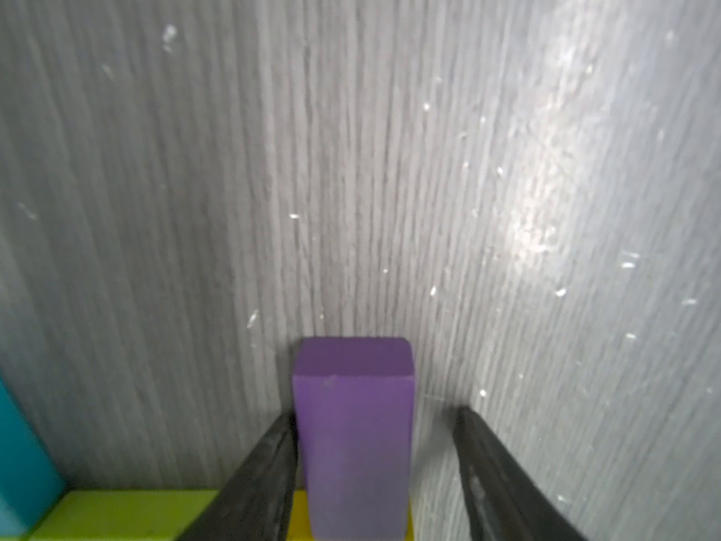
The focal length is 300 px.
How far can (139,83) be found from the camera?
62mm

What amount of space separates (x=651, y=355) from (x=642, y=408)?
0.019 m

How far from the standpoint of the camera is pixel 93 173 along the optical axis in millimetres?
69

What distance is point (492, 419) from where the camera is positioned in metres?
0.093

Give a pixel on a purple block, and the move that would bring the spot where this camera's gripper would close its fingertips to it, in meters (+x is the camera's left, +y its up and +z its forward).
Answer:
(354,435), offset (0.006, 0.008, -0.018)

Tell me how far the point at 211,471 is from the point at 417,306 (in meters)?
0.089

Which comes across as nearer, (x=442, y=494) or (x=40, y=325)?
(x=40, y=325)

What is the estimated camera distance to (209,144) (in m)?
0.066

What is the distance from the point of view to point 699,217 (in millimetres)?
68

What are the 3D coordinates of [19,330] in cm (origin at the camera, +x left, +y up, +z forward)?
(9.1, -1.5, 8.6)

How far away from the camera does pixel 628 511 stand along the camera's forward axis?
0.355ft

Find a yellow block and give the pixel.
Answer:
(300,515)

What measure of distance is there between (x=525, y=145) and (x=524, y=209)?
13 mm

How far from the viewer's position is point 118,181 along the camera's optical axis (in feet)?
0.227

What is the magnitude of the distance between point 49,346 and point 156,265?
42 millimetres

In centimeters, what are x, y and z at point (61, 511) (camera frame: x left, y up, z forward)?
(9.7, -7.4, 10.5)

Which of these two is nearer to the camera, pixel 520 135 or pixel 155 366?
pixel 520 135

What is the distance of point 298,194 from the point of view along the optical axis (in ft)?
0.227

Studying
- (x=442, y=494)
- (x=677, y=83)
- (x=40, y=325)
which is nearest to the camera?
(x=677, y=83)
